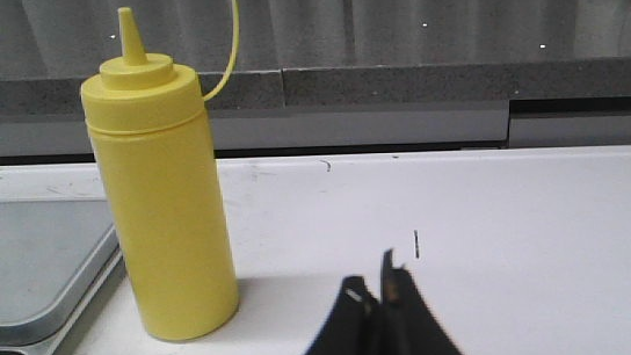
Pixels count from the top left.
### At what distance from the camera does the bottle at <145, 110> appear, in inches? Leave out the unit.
11.7

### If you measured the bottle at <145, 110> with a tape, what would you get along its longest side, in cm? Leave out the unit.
20.1

